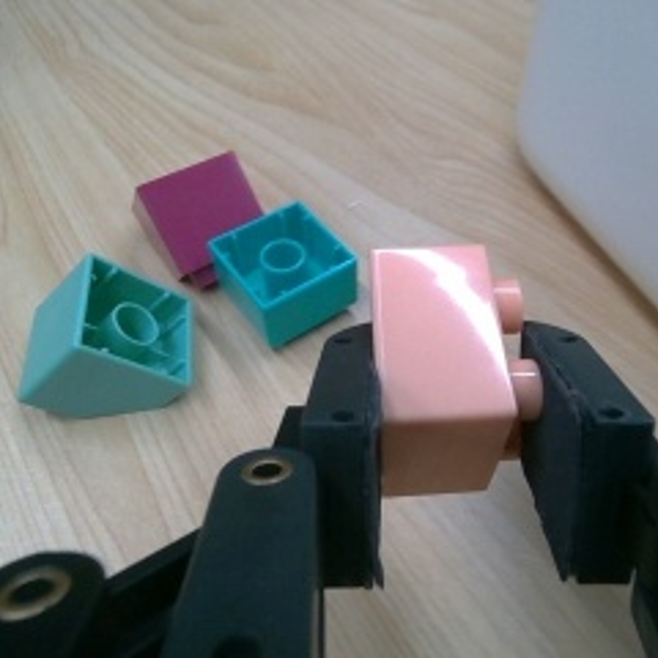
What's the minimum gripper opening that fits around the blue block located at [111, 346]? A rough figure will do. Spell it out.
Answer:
four centimetres
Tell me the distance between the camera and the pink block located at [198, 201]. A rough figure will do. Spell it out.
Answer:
eighteen centimetres
